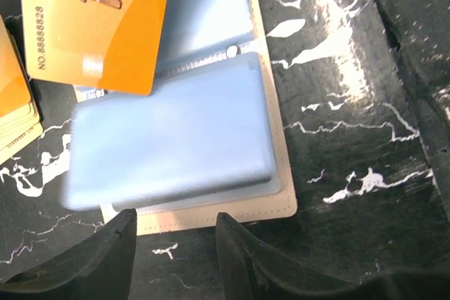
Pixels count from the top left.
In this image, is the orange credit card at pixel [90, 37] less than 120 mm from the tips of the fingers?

yep

